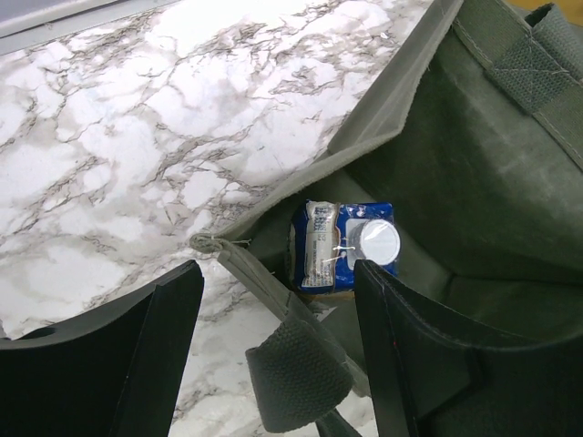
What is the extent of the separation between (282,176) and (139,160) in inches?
7.07

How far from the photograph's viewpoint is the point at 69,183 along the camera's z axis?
427 millimetres

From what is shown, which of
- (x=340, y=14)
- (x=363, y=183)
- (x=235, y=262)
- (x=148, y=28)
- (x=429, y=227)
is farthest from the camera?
(x=340, y=14)

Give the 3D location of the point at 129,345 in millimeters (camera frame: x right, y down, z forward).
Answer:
(-38, 28, 82)

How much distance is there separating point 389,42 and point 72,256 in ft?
1.671

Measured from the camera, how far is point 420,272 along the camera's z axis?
0.451 meters

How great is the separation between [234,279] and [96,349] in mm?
376

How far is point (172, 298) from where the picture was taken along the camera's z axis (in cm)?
11.1

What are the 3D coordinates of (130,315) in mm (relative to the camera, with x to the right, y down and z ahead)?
(-40, 22, 87)

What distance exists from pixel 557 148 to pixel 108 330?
0.892 feet

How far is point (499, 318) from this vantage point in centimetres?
32.8

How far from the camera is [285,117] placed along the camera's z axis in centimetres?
47.7

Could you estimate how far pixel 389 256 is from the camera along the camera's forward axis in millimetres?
221

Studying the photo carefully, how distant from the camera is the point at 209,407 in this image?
417mm

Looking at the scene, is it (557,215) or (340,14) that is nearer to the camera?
(557,215)

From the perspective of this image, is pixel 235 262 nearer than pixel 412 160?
Yes

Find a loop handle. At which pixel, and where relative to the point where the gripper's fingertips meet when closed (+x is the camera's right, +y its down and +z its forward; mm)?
(296, 368), offset (8, 35, -17)

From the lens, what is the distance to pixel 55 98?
437 millimetres
